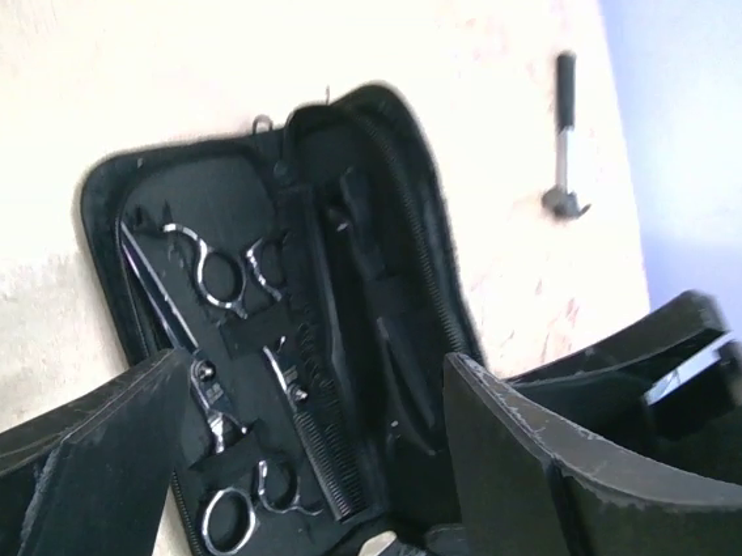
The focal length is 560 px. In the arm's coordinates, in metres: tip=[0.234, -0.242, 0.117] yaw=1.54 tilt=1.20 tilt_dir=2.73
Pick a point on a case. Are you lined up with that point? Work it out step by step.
Case: pixel (295, 211)
Where the gripper would land if lowered vertically: (138, 371)
Gap right in the image ≈ 0.061 m
Gap up in the image ≈ 0.075 m
Image right, in the arm's axes = (cos(yaw), sin(yaw)) = (cos(1.54), sin(1.54)) = (0.031, 1.000)
Image up, in the arm's axes = (-sin(yaw), cos(yaw)) = (-1.000, 0.031)
Move = gap right × image right + gap up × image up = 0.061 × (0.031, 1.000) + 0.075 × (-1.000, 0.031) = (-0.073, 0.063) m
Target = tip + move = (0.234, -0.242) + (-0.073, 0.063) = (0.161, -0.179) m
Distance to move = √((-0.073)² + 0.063²) = 0.096 m
Lined up (within 0.02 m)? 0.096 ≥ 0.02, so no
